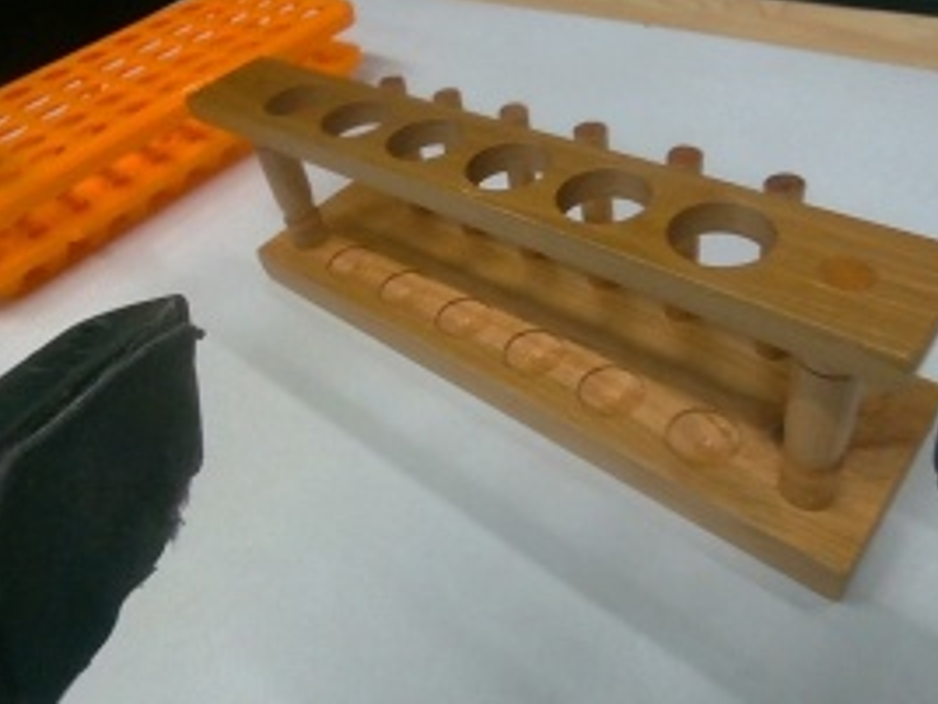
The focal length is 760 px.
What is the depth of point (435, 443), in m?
0.241
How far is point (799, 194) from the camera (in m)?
0.187
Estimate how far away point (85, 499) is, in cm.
6.6
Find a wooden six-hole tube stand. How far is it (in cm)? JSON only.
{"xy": [792, 344], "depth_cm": 14.4}
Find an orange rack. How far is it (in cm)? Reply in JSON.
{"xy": [75, 148], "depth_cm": 34.1}
